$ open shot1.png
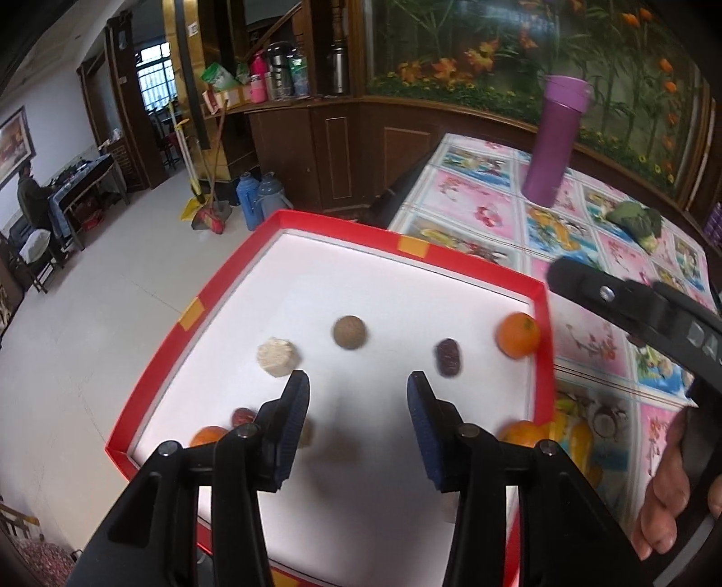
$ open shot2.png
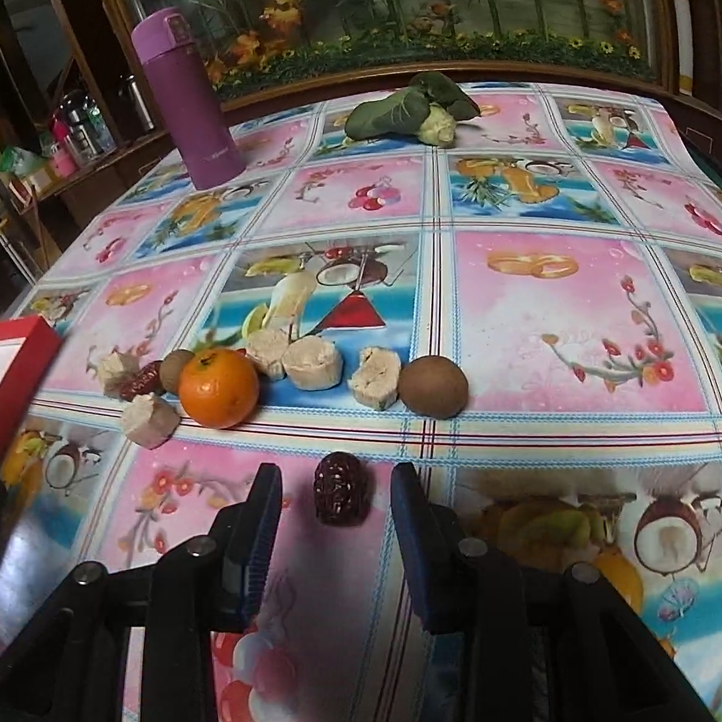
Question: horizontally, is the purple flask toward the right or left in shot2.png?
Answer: Left

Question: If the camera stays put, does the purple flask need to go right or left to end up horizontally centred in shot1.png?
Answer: Left

